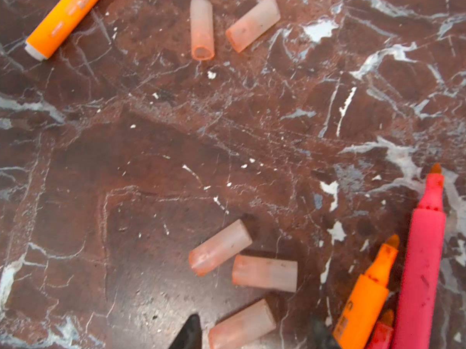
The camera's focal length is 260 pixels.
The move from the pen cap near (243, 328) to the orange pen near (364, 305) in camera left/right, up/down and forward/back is 2.4 in to the right, 0.6 in up and 0.4 in back.
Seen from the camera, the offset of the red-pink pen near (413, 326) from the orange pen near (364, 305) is 0.9 in to the right, 0.3 in down and 0.2 in back.
